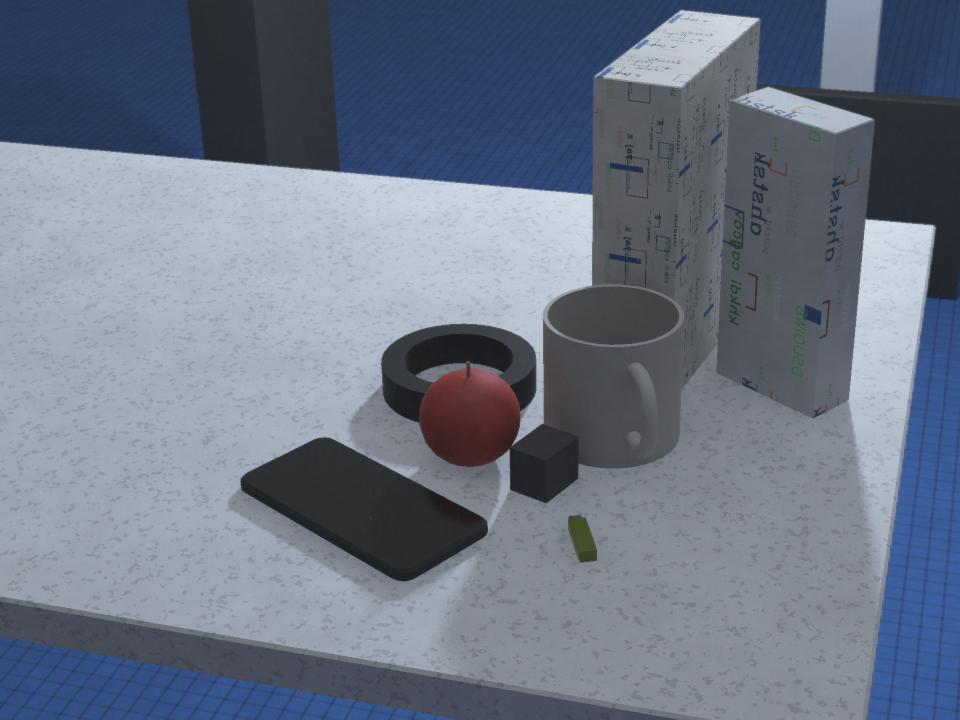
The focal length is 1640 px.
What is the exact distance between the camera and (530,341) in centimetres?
121.6

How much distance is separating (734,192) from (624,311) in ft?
0.353

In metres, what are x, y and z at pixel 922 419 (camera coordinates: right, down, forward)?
(0.754, 0.101, 2.800)

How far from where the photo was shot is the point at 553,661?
88.4 cm

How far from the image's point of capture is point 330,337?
1.230 metres

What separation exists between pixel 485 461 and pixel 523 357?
0.399 ft

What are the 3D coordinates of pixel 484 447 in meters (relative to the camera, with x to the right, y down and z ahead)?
(0.003, 0.055, 1.033)

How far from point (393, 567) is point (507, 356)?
0.832 ft

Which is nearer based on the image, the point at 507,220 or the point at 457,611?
the point at 457,611

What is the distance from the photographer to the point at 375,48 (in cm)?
474.4

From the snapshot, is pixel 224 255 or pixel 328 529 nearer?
pixel 328 529

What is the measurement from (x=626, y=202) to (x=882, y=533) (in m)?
0.268

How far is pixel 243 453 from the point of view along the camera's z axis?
42.67 inches

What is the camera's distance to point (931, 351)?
301.7cm

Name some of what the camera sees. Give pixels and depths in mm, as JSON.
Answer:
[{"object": "box", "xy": [792, 247], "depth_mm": 1069}]

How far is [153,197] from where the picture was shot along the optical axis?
1485 mm

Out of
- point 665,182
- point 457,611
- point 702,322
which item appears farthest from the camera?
point 702,322

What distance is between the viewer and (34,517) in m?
1.022
